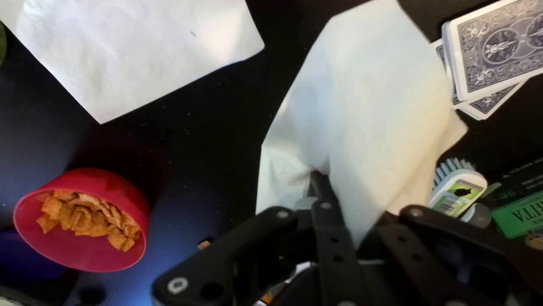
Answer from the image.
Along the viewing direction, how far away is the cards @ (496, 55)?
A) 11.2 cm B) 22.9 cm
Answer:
B
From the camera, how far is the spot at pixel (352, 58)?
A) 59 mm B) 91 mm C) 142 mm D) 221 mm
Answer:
C
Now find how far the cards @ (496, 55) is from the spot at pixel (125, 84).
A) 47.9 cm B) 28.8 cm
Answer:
B
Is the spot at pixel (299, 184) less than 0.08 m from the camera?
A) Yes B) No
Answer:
B
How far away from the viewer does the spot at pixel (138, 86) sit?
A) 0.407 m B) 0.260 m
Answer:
B
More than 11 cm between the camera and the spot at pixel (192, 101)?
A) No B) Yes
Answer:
B
